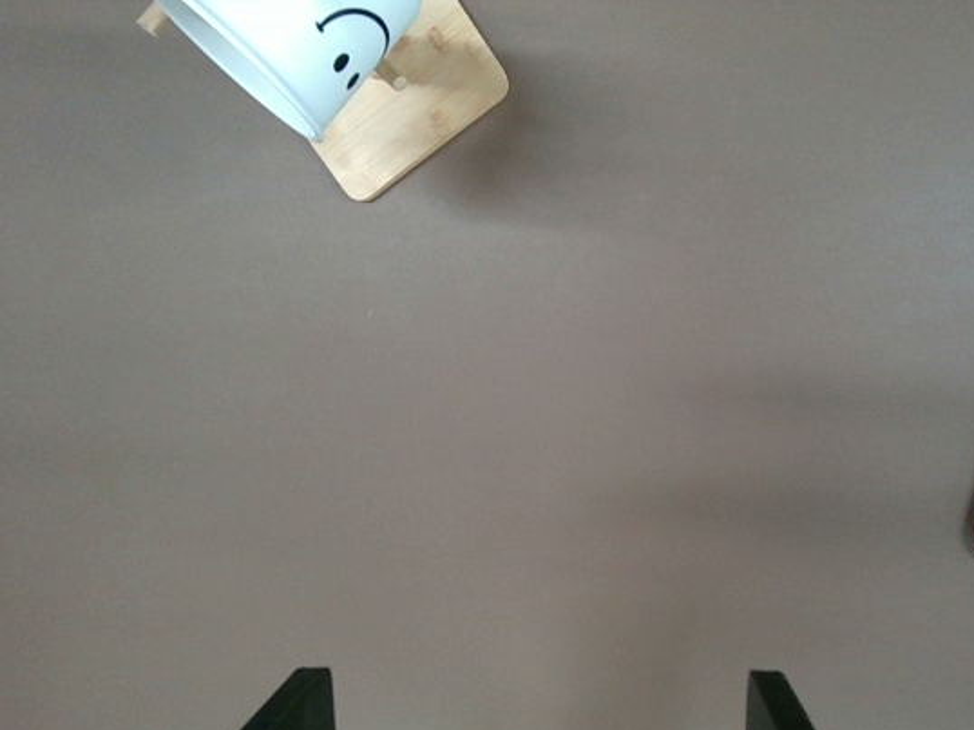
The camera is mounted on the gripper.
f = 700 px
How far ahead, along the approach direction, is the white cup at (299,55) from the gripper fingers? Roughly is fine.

15 centimetres

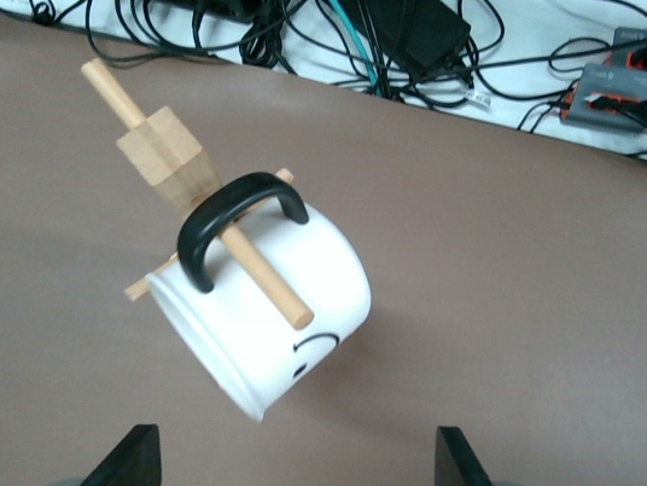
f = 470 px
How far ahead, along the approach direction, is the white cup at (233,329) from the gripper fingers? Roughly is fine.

5 centimetres

